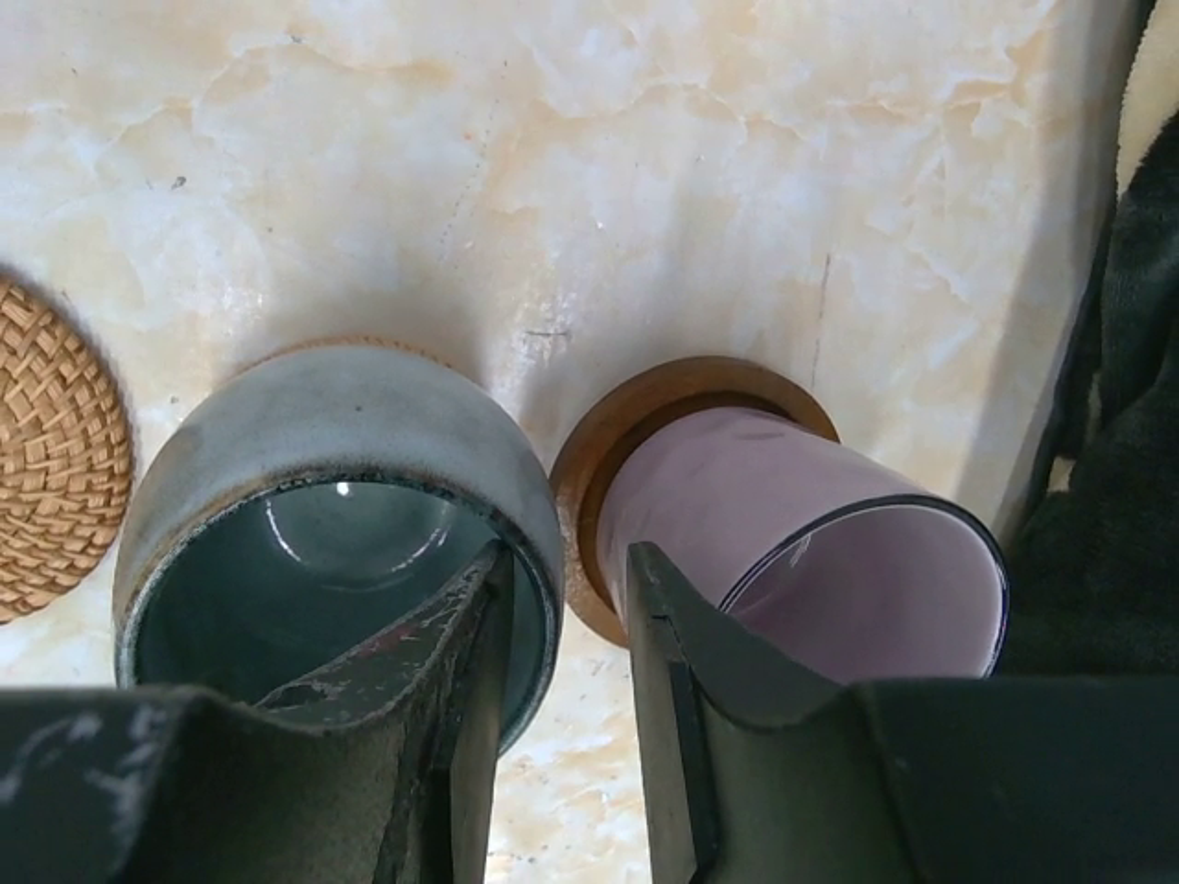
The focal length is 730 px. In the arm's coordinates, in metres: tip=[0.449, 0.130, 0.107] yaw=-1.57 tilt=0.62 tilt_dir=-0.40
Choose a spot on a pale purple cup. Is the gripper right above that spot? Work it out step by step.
Pale purple cup: at (866, 575)
Going straight down, the gripper lands at: (502, 433)
Offset right in the image ≈ 0.105 m
Offset up in the image ≈ -0.039 m
Image right, in the arm's axes = (cos(yaw), sin(yaw)) = (cos(-1.57), sin(-1.57)) = (0.001, -1.000)
Image up, in the arm's axes = (-sin(yaw), cos(yaw)) = (1.000, 0.001)
Move = offset right × image right + offset up × image up = 0.105 × (0.001, -1.000) + (-0.039) × (1.000, 0.001) = (-0.039, -0.105) m
Target = tip + move = (0.449, 0.130) + (-0.039, -0.105) = (0.410, 0.025) m
Distance to move = √((-0.039)² + (-0.105)²) = 0.112 m
Lined up (within 0.02 m)? 0.112 ≥ 0.02, so no
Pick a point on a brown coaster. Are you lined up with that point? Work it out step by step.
Brown coaster: at (682, 387)
Going straight down, the gripper lands at: (502, 433)
Offset right in the image ≈ 0.056 m
Offset up in the image ≈ 0.014 m
Image right, in the arm's axes = (cos(yaw), sin(yaw)) = (cos(-1.57), sin(-1.57)) = (0.001, -1.000)
Image up, in the arm's axes = (-sin(yaw), cos(yaw)) = (1.000, 0.001)
Move = offset right × image right + offset up × image up = 0.056 × (0.001, -1.000) + 0.014 × (1.000, 0.001) = (0.014, -0.056) m
Target = tip + move = (0.449, 0.130) + (0.014, -0.056) = (0.463, 0.074) m
Distance to move = √(0.014² + (-0.056)²) = 0.058 m
Lined up (within 0.02 m)? 0.058 ≥ 0.02, so no
